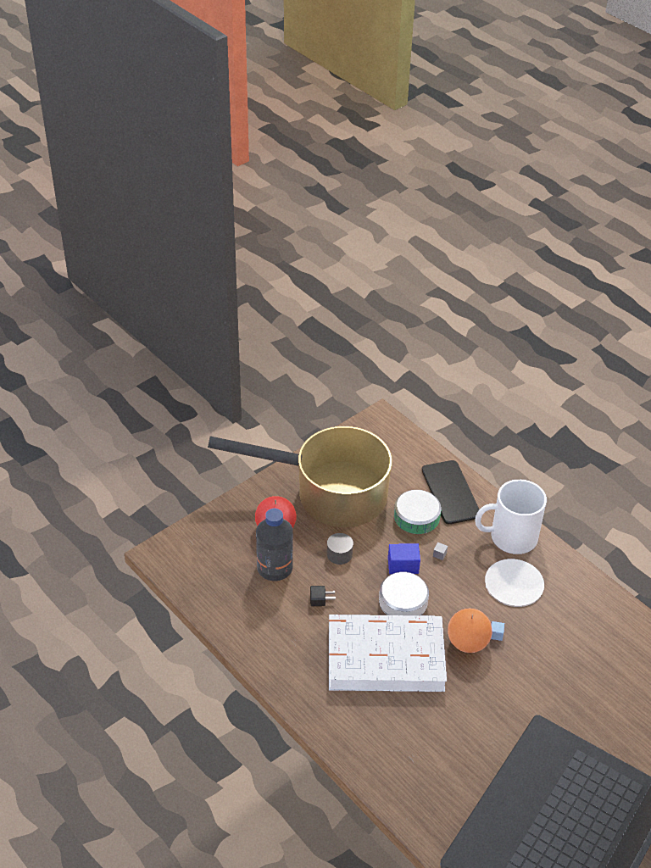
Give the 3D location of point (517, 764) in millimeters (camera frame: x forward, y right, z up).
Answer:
(1980, 299, -515)

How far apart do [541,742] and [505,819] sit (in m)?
0.15

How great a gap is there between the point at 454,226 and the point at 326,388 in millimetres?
890

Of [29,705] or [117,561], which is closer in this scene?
[29,705]

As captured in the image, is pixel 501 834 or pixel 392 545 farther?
pixel 392 545

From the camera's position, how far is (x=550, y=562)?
89.81 inches

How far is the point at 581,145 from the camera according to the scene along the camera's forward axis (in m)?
4.53

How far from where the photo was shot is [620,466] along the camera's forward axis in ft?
11.21

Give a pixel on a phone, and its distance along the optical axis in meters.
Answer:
(451, 492), 2.385 meters

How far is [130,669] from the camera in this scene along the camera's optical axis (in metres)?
2.93

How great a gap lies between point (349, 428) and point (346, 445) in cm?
4.5

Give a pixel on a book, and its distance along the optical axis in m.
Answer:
(386,653), 2.098 m

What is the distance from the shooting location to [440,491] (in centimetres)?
238.6

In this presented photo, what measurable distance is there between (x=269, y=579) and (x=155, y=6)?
1.36m

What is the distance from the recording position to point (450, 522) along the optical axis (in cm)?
233.4

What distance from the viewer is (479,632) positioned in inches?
82.52

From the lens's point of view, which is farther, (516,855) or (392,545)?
(392,545)

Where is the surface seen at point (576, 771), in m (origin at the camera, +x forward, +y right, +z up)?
(1.973, 0.390, -0.525)

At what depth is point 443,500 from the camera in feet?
7.78
